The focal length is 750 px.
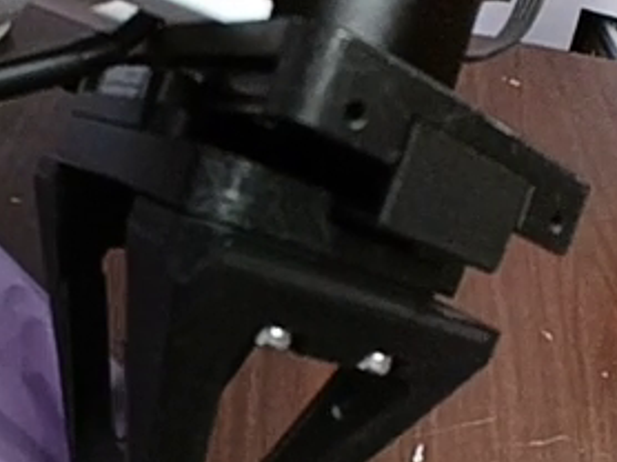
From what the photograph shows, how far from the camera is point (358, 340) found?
110mm

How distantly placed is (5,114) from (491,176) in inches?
15.07

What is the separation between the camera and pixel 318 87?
8.7 cm

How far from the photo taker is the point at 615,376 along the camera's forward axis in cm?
31.7

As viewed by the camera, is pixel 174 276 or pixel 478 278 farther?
pixel 478 278

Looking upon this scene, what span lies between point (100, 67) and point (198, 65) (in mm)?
22

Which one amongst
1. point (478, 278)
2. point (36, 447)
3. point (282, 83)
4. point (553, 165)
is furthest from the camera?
point (478, 278)

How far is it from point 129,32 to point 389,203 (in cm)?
5.1

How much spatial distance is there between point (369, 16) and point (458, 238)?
0.123ft

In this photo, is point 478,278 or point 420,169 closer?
point 420,169

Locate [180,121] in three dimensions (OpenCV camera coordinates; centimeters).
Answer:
(-1.8, -1.6, 10.8)

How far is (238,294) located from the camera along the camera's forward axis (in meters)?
0.098

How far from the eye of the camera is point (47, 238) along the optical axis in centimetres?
14.6

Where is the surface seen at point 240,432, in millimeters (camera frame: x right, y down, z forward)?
(-25, 76, 276)

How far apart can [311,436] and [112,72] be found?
0.245 feet

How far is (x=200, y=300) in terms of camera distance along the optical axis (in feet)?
0.317

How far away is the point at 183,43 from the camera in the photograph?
10.7cm

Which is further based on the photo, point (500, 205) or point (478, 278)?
point (478, 278)

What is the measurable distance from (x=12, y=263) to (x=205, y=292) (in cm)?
14.9

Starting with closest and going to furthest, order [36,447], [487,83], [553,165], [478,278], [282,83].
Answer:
[282,83]
[553,165]
[36,447]
[478,278]
[487,83]

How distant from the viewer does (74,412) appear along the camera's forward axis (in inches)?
5.98

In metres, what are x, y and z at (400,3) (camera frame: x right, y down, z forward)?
(0.015, -0.036, 0.116)

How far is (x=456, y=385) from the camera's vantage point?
0.123 m
